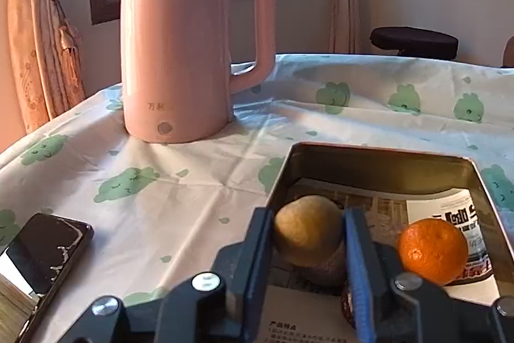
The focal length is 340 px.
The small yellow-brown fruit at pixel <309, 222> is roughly 0.023 m across.
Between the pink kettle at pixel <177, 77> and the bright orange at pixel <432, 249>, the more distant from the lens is the pink kettle.
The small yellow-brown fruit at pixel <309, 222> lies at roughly 0.109 m from the camera.
